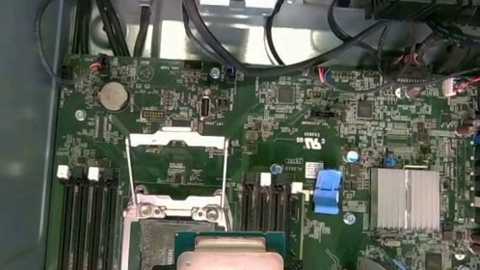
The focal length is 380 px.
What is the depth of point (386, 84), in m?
0.272
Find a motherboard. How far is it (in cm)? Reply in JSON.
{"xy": [173, 147], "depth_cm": 27.2}
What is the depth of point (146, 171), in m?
0.270
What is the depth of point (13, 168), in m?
0.216
